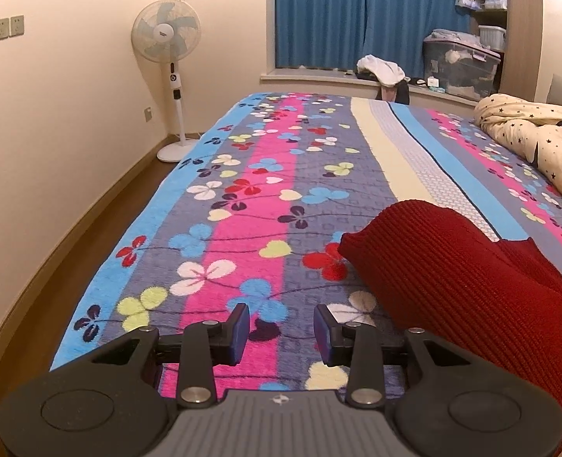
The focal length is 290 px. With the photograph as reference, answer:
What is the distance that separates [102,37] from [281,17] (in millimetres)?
1611

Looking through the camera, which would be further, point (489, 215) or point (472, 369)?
point (489, 215)

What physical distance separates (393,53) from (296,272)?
2610 mm

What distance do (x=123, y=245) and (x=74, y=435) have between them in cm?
42.9

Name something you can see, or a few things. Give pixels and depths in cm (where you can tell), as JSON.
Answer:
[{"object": "bunched red knitted garment", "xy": [467, 284]}, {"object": "flowered bedspread", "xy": [252, 198], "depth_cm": 52.3}]

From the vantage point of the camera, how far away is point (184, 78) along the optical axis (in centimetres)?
180.9

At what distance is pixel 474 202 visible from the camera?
542 mm

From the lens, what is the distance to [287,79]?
187.1cm

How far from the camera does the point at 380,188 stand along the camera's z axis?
57.3 cm

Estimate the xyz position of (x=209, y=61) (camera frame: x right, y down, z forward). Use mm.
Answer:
(-503, -1179, 1757)

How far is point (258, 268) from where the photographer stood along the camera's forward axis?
374 mm

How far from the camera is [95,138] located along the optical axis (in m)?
1.268

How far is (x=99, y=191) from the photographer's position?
1.355 meters

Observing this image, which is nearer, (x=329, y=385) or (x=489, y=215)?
(x=329, y=385)

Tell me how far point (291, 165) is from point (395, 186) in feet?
0.769

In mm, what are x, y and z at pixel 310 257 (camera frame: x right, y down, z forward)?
(41, 39, 397)

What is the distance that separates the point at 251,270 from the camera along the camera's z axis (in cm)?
37.0

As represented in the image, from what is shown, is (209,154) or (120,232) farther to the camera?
(120,232)
